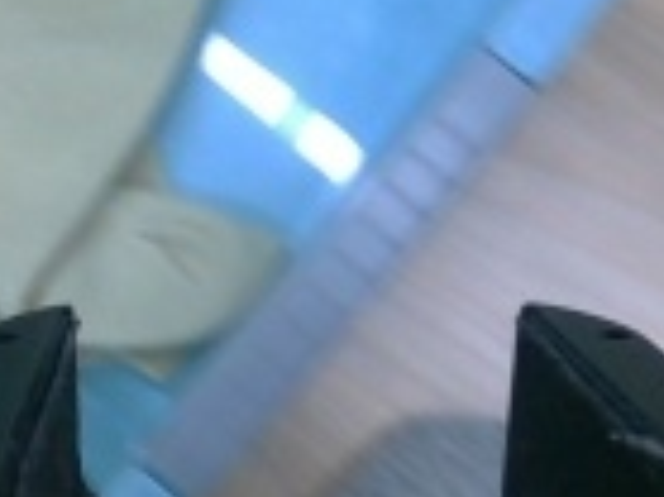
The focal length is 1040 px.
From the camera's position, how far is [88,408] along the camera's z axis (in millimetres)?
230

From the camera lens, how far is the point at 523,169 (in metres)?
0.244

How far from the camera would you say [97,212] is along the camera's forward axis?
22.2 centimetres

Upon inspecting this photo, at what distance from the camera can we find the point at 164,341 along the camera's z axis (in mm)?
214

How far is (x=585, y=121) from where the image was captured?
0.803 feet

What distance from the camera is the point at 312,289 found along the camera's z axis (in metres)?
0.155

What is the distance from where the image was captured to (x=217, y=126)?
0.240 metres

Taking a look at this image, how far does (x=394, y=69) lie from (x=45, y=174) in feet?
0.269

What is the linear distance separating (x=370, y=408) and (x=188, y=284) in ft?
0.169

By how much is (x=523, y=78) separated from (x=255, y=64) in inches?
3.77

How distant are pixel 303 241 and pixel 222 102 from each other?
0.122 feet

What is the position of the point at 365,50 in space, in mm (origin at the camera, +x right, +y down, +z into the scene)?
(7, -45, 243)

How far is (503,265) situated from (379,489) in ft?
0.191

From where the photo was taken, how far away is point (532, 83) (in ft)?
0.523

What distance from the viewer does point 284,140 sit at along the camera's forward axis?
0.240 meters

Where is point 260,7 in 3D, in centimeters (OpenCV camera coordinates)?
(-1.7, -5.5, 24.4)

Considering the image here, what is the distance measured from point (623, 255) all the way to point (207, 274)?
9.3 centimetres

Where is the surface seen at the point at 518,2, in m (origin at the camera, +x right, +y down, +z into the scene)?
(0.027, -0.036, 0.161)
